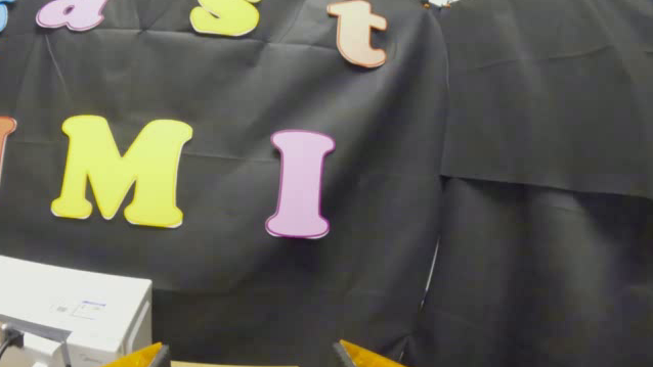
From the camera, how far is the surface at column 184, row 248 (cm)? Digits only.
74.8

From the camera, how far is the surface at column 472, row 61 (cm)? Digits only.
89.4

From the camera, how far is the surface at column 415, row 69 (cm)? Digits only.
95.6

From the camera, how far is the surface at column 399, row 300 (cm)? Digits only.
90.3

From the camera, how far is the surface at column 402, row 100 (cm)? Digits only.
94.1

